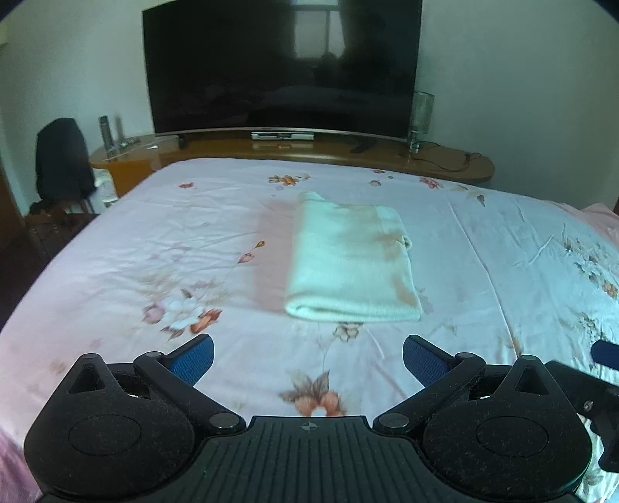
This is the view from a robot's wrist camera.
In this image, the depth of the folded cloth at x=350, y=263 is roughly 42.0 centimeters.
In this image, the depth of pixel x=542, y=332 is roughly 34.9 centimeters.
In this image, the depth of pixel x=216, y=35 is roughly 85.6 centimeters.
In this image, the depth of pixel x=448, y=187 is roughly 72.4 centimeters.
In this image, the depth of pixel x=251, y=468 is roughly 4.6 centimeters.
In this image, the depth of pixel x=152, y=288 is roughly 39.6 centimeters.
